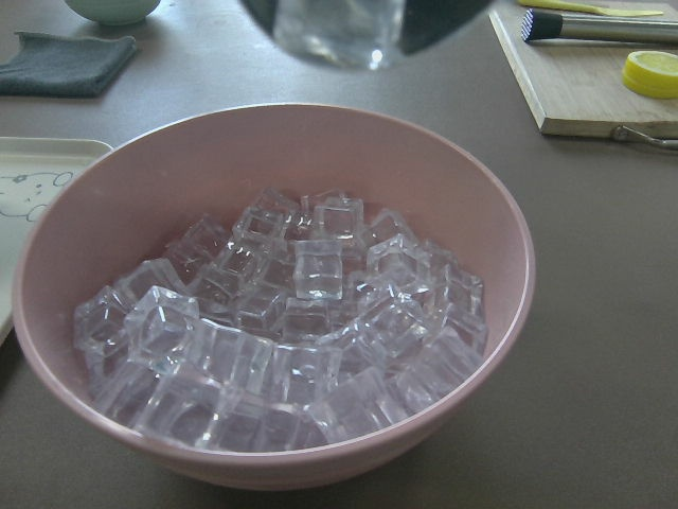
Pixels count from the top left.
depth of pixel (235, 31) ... 60.8 centimetres.
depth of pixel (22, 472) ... 22.4 centimetres.
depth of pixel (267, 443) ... 16.2 centimetres.
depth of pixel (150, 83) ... 50.5 centimetres.
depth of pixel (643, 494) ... 21.9 centimetres.
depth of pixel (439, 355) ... 18.3 centimetres.
